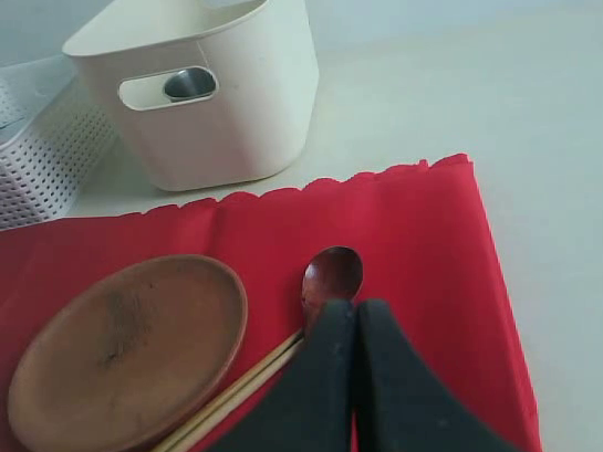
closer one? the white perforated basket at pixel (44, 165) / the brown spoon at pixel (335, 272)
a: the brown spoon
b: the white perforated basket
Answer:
a
